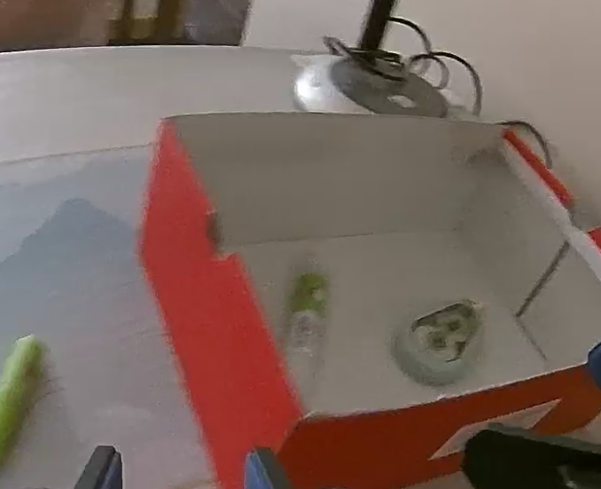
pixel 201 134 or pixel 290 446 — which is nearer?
pixel 290 446

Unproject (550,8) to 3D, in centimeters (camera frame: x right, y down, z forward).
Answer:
(29.7, -27.4, 70.3)

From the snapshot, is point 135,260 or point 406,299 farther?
point 406,299

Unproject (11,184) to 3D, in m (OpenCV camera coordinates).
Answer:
(-0.208, -0.047, 0.451)

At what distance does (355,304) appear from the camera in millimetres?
453

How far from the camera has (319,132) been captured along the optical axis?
0.427 metres

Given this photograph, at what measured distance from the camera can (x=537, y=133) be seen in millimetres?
750

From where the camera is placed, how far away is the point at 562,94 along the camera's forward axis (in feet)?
2.341

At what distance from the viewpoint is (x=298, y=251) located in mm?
476

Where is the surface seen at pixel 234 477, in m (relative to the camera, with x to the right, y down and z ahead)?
(-0.030, 0.112, 0.309)

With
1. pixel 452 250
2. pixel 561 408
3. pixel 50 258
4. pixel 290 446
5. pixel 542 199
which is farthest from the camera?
pixel 452 250

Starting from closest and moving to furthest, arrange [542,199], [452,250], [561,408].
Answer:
[561,408] < [542,199] < [452,250]

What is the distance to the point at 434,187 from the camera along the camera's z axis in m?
0.511

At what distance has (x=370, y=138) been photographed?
45.0 centimetres

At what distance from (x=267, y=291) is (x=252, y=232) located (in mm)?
47

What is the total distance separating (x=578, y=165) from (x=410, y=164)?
1.082 ft

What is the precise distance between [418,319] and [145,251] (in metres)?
0.185

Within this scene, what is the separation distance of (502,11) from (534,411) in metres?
0.577

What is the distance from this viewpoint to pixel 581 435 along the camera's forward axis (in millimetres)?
430

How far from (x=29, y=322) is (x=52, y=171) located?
5.84 inches

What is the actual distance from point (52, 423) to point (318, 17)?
0.903 meters

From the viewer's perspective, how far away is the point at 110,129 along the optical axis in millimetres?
534

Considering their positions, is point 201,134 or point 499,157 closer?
point 201,134
